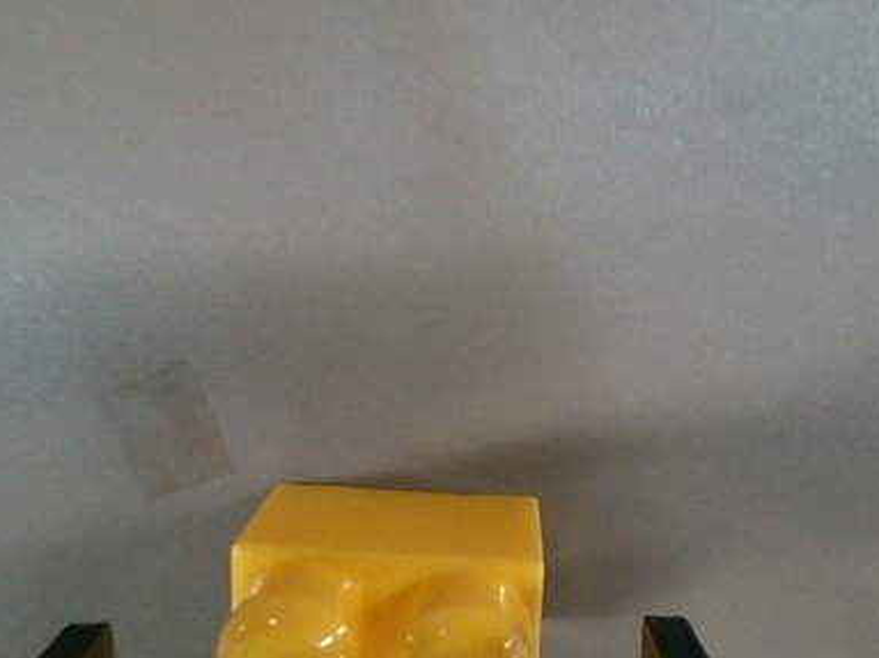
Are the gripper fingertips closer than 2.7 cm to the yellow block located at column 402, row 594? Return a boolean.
true
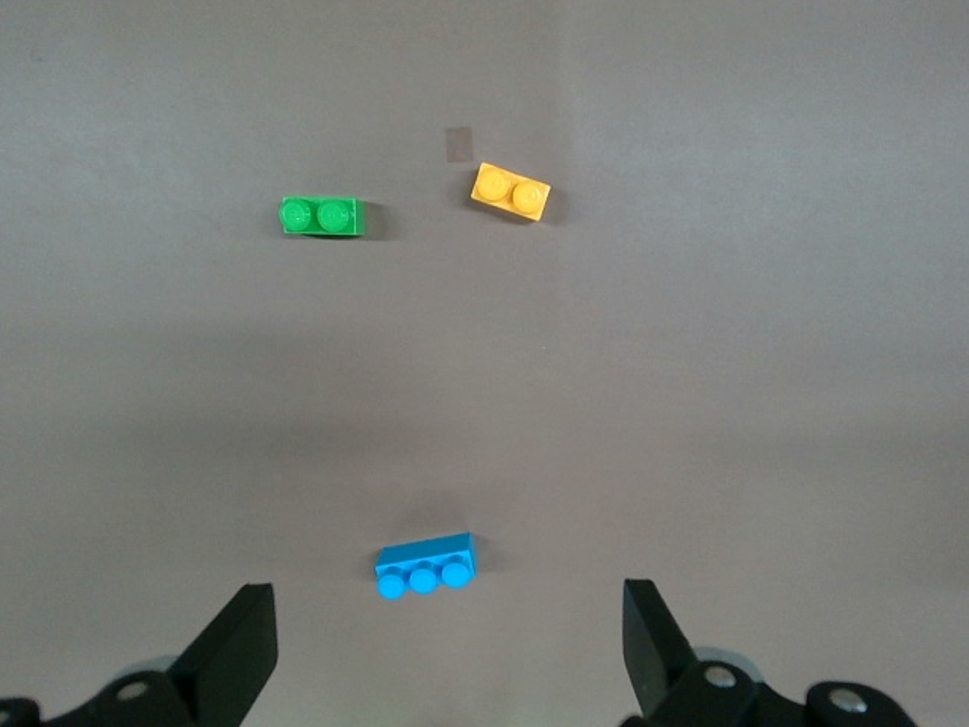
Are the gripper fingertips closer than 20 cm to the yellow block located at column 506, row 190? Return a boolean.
false
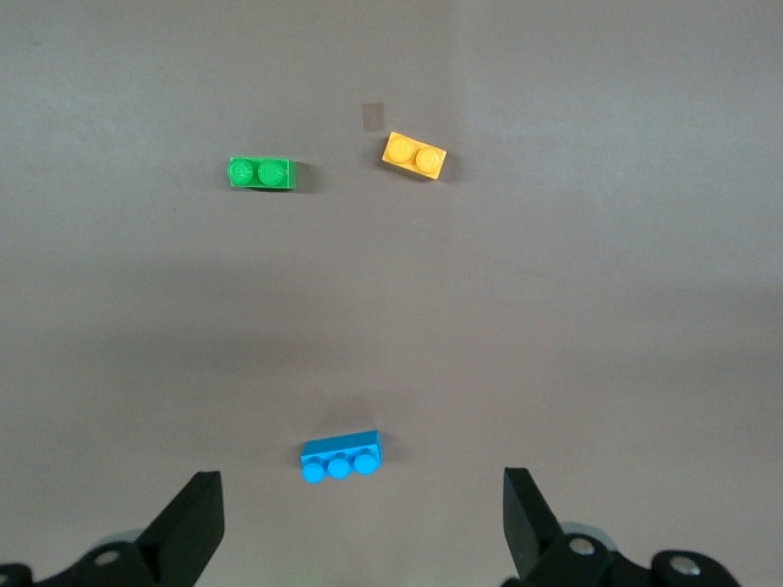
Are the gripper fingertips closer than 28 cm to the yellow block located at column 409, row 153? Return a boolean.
false
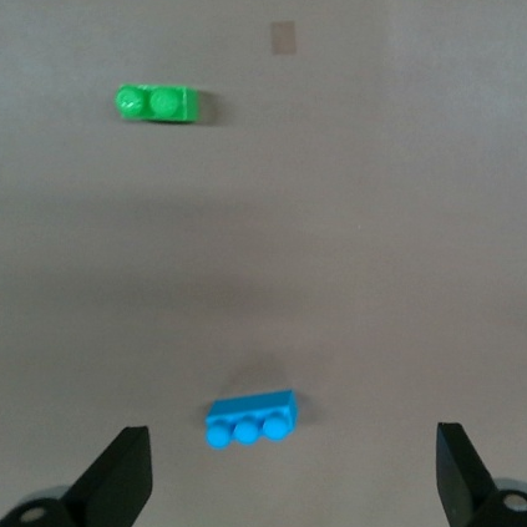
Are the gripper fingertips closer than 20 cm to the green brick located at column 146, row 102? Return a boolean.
false
